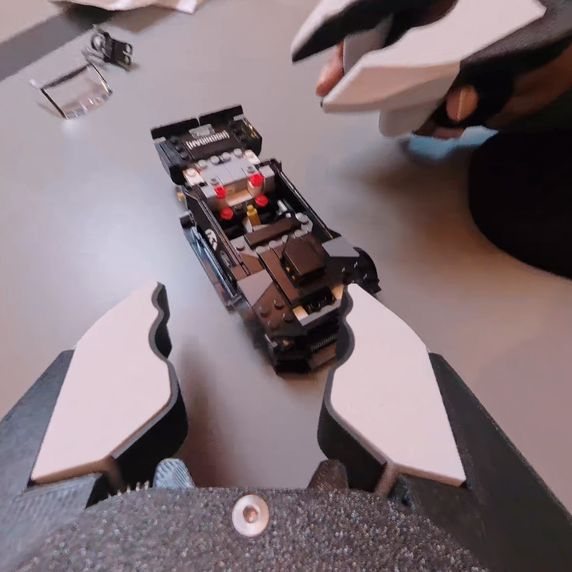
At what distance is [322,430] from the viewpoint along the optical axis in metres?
0.074

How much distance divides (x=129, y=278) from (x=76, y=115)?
160 mm

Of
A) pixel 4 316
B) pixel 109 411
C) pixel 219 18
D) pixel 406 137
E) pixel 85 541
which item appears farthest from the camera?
pixel 219 18

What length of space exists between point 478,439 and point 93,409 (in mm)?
85

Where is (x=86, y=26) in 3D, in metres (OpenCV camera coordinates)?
(-0.196, -0.252, 0.297)

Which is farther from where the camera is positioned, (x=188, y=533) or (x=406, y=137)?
(x=406, y=137)

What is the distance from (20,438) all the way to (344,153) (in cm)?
25.3

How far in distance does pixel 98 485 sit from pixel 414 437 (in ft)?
0.212

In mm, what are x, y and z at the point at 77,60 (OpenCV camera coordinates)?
(-186, -199, 267)

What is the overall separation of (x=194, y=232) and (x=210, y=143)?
0.058m

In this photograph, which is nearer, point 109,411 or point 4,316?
point 109,411

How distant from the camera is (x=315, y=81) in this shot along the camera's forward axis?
0.966ft

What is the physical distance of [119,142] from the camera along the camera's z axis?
0.223 meters

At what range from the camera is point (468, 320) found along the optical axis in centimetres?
18.7

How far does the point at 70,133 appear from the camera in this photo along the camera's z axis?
221mm

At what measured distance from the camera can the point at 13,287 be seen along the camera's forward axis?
15.6 cm

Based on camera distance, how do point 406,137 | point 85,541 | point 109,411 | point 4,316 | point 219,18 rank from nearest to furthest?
point 85,541
point 109,411
point 4,316
point 406,137
point 219,18

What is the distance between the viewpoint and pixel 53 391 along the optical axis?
0.067 metres

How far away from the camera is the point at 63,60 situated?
0.868 feet

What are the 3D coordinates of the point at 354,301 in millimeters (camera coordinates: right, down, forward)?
(24, 6, 113)

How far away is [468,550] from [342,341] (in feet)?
0.194

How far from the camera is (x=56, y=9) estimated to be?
30.6 centimetres
